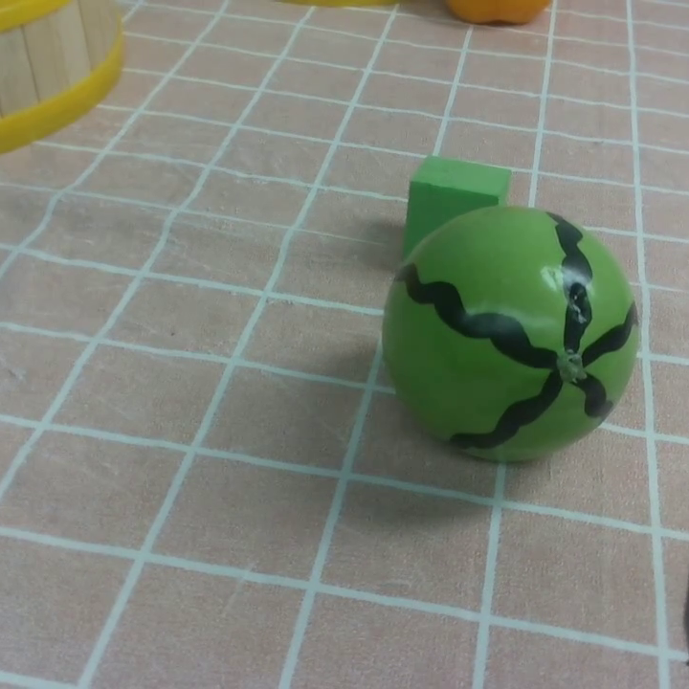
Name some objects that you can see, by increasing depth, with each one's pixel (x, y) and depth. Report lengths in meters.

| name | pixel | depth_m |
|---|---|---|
| green toy watermelon | [510, 333] | 0.232 |
| green block | [442, 189] | 0.327 |

